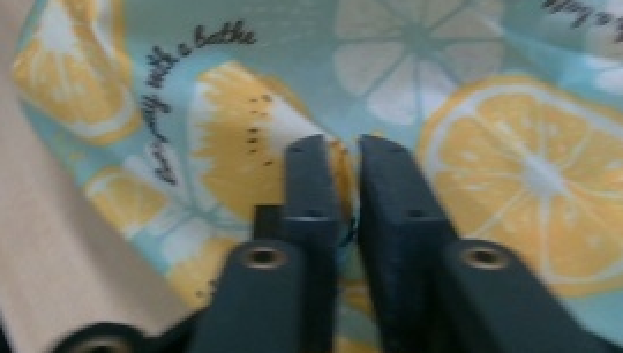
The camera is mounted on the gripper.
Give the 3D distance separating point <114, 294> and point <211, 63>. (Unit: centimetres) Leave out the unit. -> 9.3
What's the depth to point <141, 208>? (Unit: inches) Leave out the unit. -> 5.3
